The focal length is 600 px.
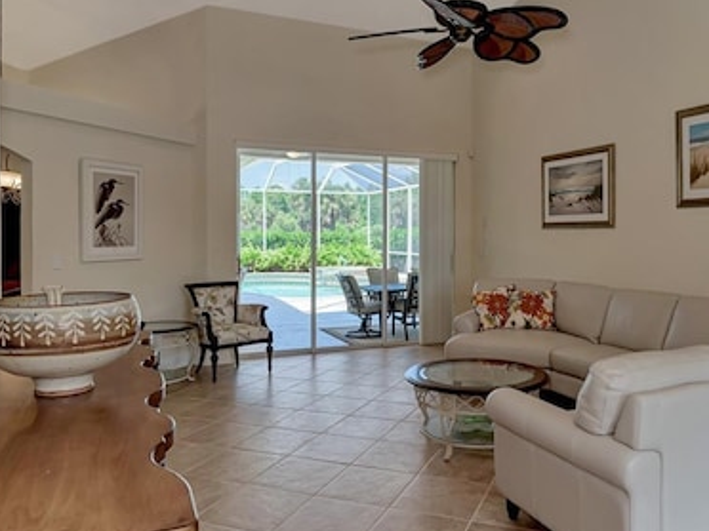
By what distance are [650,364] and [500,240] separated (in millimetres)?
4826

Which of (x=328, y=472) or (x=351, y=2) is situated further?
(x=351, y=2)

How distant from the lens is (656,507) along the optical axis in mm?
2031

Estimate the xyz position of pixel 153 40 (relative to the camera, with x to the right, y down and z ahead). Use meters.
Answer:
(-2.17, -2.48, 6.81)

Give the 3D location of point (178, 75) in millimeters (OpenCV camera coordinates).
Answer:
(-1844, -2046, 6605)

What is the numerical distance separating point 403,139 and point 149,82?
289 centimetres

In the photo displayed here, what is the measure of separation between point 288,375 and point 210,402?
102 cm

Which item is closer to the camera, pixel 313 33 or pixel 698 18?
pixel 698 18

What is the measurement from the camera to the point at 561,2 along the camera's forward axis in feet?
18.5

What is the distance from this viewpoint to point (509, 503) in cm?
289

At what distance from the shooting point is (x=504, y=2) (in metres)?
6.29

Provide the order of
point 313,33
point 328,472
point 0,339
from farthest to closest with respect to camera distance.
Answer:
1. point 313,33
2. point 328,472
3. point 0,339

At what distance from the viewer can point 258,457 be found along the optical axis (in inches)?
155

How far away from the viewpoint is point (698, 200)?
13.9 feet

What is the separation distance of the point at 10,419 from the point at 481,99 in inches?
255

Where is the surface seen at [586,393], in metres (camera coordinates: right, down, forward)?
(0.88, 0.48, 2.20)

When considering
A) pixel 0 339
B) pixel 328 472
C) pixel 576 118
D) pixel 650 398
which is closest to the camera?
pixel 0 339

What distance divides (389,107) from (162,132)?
99.1 inches

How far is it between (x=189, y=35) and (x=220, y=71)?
1.70ft

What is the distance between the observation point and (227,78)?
253 inches

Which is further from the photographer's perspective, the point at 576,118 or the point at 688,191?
the point at 576,118

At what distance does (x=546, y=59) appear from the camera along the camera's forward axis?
5.87 meters

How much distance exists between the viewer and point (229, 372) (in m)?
6.33
